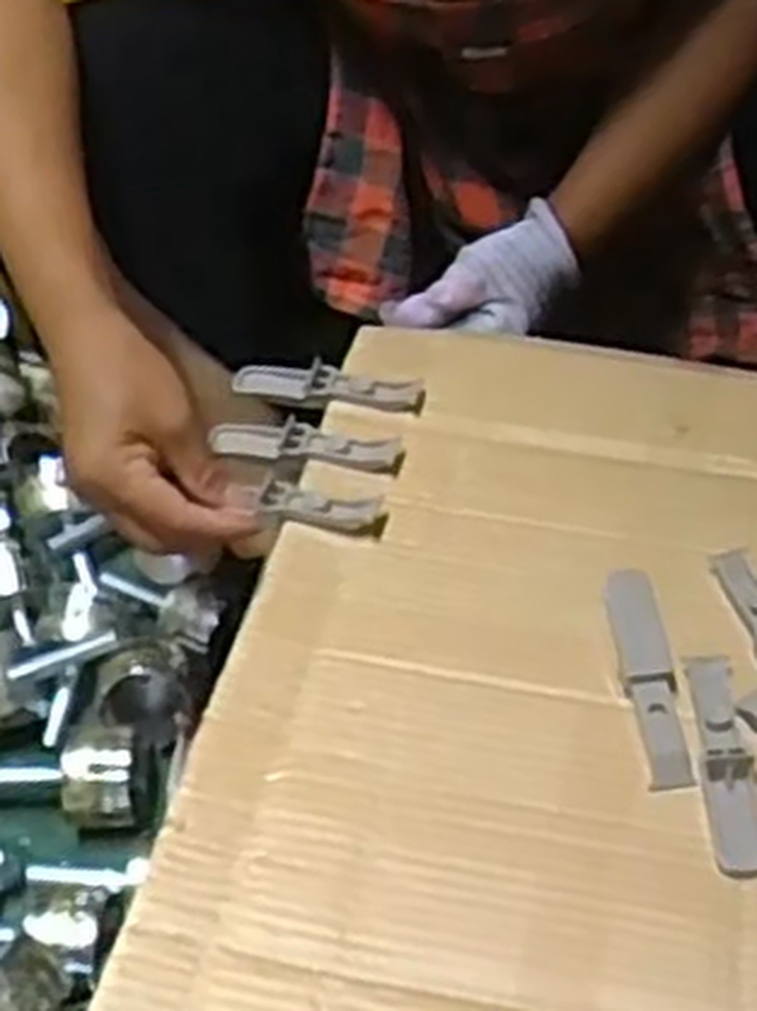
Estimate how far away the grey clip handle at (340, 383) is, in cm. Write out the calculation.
Opposite edges: (231, 382), (424, 389)
Real size ≈ 10.2 cm
Apparent size = √((424 − 231)² + (389 − 382)²) = 193 px
Focal length ≈ 1380 px
Distance = focal length × real size ÷ apparent size = 1380 × 10.2 ÷ 193 = 72.9 cm
